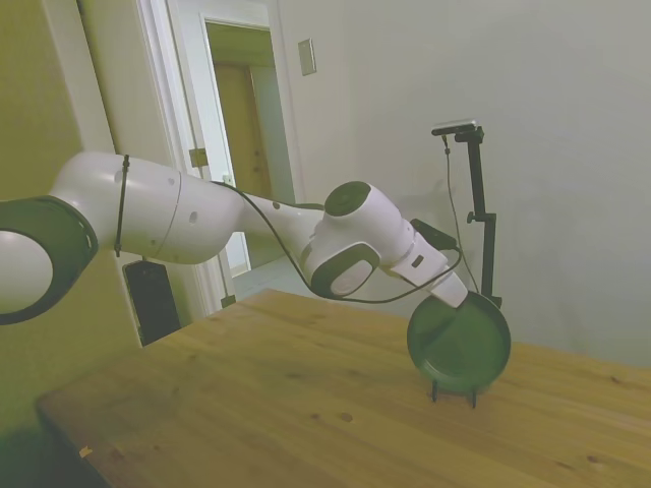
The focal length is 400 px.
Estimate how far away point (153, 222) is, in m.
0.424
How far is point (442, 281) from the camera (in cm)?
61.6
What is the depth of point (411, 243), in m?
0.620
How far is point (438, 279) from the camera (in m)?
0.617
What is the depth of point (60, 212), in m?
0.361
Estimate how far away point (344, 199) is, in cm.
56.2
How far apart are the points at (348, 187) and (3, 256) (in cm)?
39.6
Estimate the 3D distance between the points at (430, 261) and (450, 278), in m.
0.042
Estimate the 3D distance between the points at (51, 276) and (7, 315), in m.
0.043
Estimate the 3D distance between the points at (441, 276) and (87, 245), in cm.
47.0
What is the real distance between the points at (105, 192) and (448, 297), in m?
0.487
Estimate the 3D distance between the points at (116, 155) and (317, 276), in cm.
29.5
